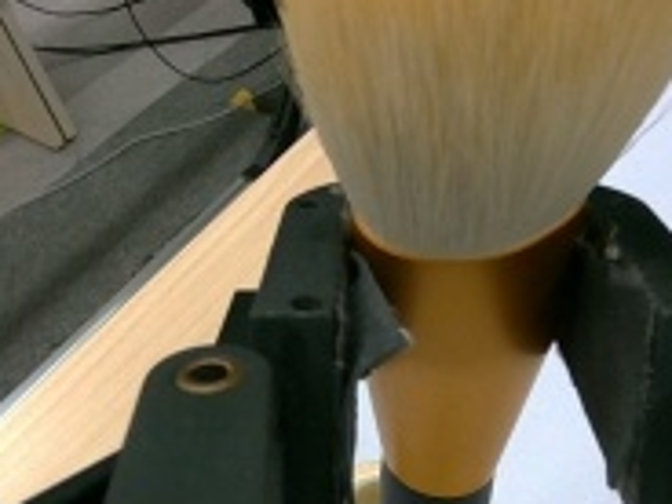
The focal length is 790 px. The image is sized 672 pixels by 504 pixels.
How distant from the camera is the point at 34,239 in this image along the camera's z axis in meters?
1.445

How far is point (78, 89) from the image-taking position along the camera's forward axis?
1750 mm

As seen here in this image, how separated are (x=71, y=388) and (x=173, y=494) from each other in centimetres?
36.2

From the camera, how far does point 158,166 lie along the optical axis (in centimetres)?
152.2

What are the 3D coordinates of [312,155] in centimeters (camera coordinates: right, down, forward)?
(-1.4, -5.9, 48.2)

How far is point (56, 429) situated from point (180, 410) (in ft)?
1.128

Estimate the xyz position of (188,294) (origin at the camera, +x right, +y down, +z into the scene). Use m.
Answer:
(-0.077, 0.021, 0.425)

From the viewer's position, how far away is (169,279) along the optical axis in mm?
434

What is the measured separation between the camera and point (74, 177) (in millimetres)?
1544

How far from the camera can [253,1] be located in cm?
159.1

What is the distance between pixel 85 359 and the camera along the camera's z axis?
0.408 meters

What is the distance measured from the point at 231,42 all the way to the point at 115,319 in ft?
4.744

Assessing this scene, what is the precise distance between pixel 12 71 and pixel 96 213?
33.3 centimetres

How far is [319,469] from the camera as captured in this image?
0.265 ft

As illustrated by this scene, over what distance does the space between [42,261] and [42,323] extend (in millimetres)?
144

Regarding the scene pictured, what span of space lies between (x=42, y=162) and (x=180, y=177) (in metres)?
0.312

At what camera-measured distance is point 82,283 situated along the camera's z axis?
4.433 feet

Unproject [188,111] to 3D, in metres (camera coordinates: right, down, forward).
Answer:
(-0.298, -0.288, 1.619)
